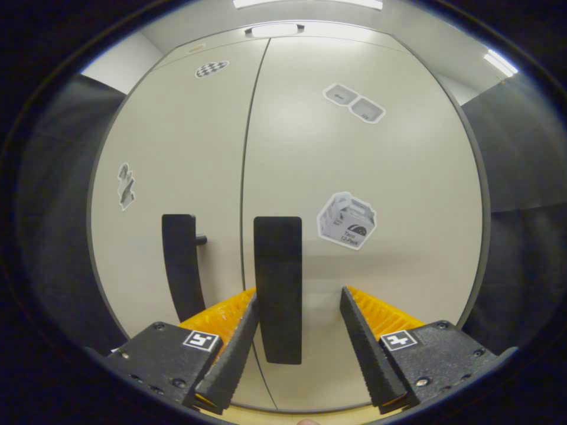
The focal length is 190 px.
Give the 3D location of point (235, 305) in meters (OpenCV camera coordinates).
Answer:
(-0.034, 0.071, 0.112)

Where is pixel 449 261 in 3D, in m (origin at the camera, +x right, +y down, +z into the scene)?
(0.161, 0.054, 0.126)

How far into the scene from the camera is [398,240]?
0.443ft

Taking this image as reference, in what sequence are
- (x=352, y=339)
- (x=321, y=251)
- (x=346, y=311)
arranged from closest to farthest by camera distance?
(x=352, y=339) → (x=346, y=311) → (x=321, y=251)

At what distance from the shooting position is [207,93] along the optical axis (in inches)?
6.55

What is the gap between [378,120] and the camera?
143 millimetres

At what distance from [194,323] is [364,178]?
0.168 meters

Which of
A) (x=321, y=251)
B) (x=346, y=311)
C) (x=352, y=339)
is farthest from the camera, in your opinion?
(x=321, y=251)

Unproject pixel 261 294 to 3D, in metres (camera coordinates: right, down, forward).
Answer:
(-0.015, 0.060, 0.112)

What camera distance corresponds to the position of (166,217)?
0.119 metres

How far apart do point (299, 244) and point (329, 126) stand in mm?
119

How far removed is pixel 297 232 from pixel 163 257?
0.458 ft

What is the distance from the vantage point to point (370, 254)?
0.137 metres

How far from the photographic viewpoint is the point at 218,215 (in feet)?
0.509

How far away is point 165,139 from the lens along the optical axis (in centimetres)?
16.3

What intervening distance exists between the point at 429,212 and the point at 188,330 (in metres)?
0.202

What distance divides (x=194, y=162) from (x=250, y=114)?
7.4 cm

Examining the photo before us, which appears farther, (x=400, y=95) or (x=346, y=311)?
(x=400, y=95)

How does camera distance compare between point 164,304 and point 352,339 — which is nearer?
point 352,339

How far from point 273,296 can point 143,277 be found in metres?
0.157

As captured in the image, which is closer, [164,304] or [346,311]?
[346,311]

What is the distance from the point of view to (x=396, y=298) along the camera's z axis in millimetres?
131

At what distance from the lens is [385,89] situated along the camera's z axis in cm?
14.5
